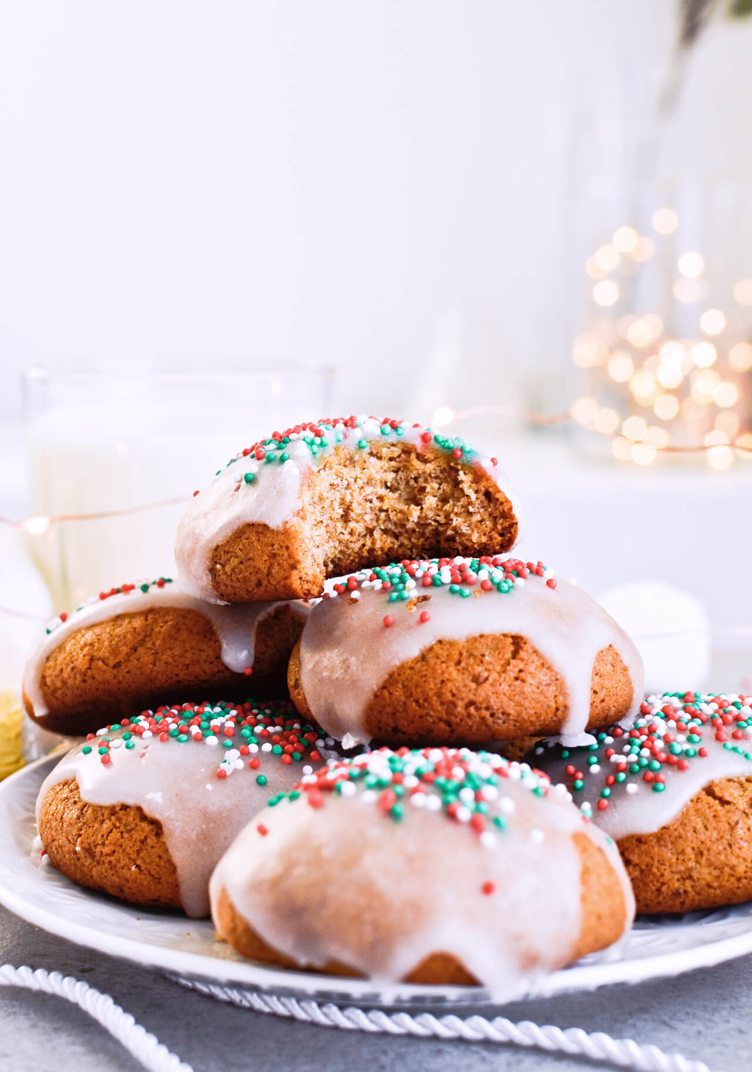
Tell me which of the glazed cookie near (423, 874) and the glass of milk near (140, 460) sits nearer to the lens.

The glazed cookie is the nearer one.

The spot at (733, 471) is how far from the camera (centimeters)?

65.1 centimeters from the camera.

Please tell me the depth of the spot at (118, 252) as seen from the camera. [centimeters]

Somewhere near 64.6 centimeters.

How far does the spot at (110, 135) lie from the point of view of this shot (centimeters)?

I'd say 63.5 centimeters.

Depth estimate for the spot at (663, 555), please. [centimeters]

Around 63.0 centimeters.

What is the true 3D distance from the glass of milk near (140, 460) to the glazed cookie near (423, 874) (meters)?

My estimate is 0.194 meters.

